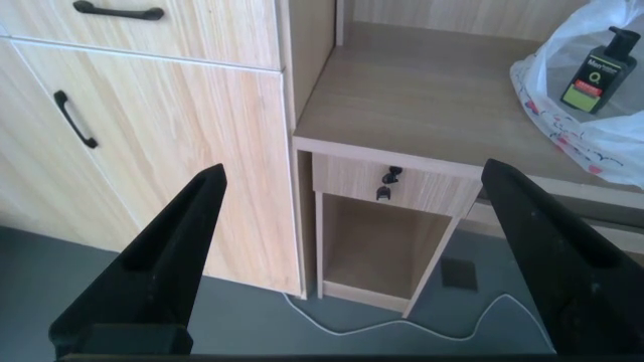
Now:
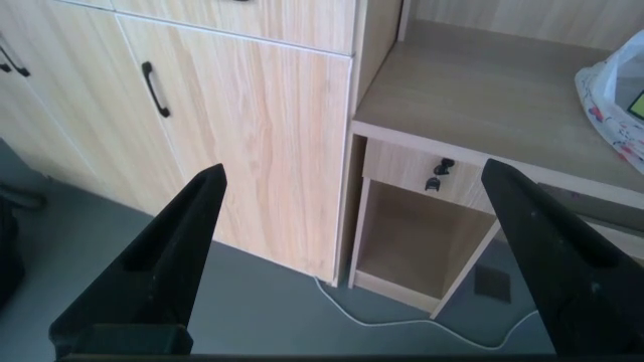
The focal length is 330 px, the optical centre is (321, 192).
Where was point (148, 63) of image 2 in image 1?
[61, 92]
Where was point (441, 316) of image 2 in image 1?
[412, 314]
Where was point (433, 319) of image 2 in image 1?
[405, 318]
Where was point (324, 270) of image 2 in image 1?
[290, 285]
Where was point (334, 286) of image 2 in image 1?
[303, 298]
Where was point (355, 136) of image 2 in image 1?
[299, 152]
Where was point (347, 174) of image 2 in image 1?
[297, 190]
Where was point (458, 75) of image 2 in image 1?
[399, 77]
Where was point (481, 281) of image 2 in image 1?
[448, 273]
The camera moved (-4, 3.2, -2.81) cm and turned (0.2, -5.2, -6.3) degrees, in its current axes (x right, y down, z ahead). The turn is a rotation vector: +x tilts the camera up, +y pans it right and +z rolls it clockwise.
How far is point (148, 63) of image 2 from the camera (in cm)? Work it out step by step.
In image 1: (61, 92)
Lens distortion: small
Without the rotation = (61, 92) rotated by (-0.2, 5.2, 6.3) degrees = (118, 75)
Shift in x = 118 - 148 = -30 px
Pixels from centre = 118 - 321 = -203 px
Depth = (focal length * move right - pixels from centre * move ahead) / shift = (330 * (-4) - (-203) * (-2.81)) / (-30) = (-1320 - 570.43) / (-30) = -1890.43 / (-30) = 63.0 cm
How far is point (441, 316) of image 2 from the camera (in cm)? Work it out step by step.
In image 1: (412, 314)
Lens distortion: small
Without the rotation = (412, 314) rotated by (-0.2, 5.2, 6.3) degrees = (431, 330)
Shift in y = 330 - 316 = 14 px
Pixels from centre = 330 - 192 = 138 px
Depth = (focal length * move down - pixels from centre * move ahead) / shift = (330 * 3.2 - 138 * (-2.81)) / 14 = (1056 - (-387.78)) / 14 = 1443.78 / 14 = 103.1 cm
